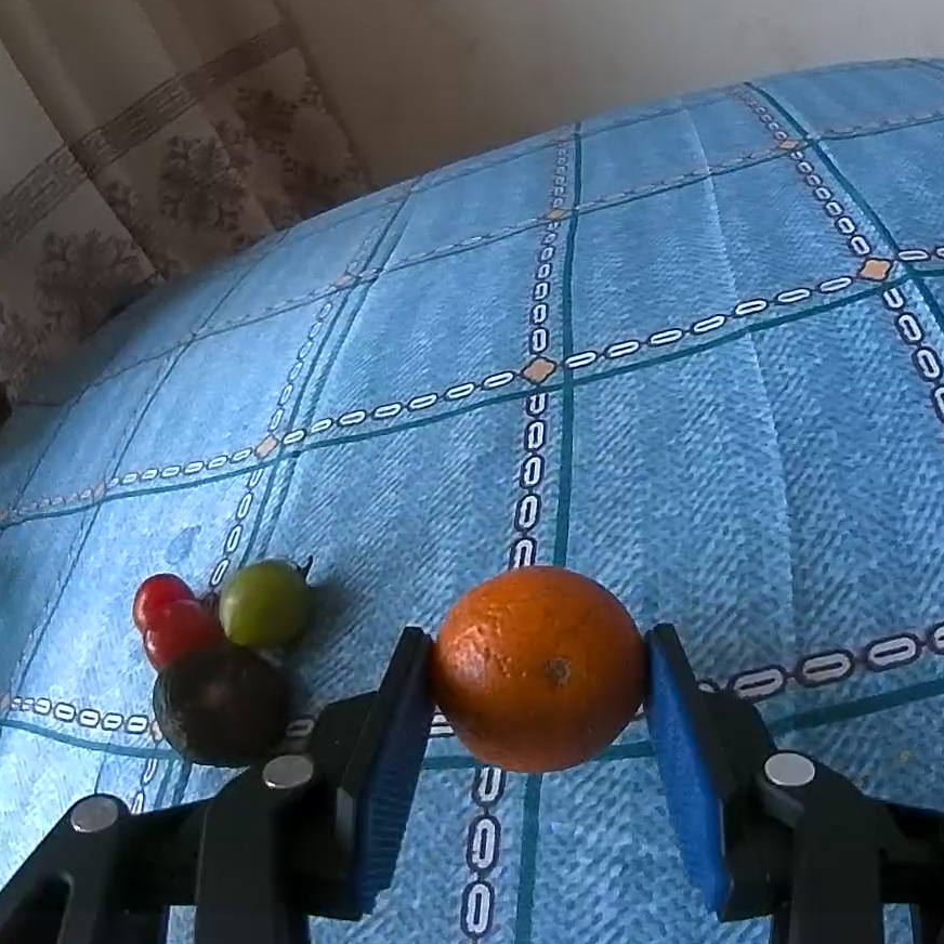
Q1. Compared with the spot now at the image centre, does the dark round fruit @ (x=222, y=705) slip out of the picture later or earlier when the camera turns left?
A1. later

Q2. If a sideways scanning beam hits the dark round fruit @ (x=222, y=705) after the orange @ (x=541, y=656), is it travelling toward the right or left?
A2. left

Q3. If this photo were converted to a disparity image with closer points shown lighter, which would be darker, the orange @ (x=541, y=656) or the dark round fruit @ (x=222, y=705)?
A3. the dark round fruit

